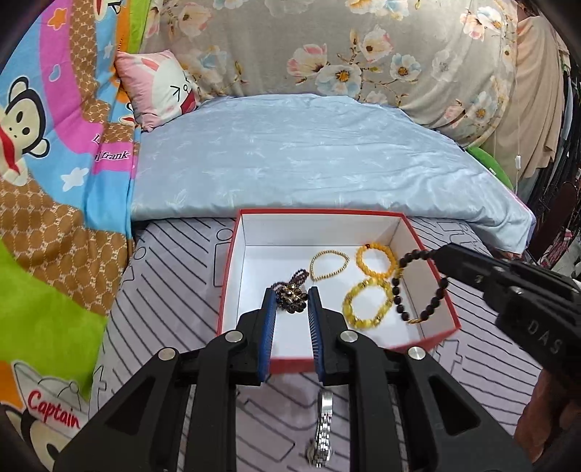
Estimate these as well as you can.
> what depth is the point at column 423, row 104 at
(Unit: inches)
It's about 33.4in away.
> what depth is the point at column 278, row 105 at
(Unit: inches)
It's about 32.0in away.
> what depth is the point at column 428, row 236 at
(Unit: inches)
It's about 13.8in away.
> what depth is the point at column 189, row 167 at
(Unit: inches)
It's about 15.8in away.
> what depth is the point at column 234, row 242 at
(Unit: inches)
It's about 9.6in away.
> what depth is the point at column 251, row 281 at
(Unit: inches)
It's about 10.8in away.
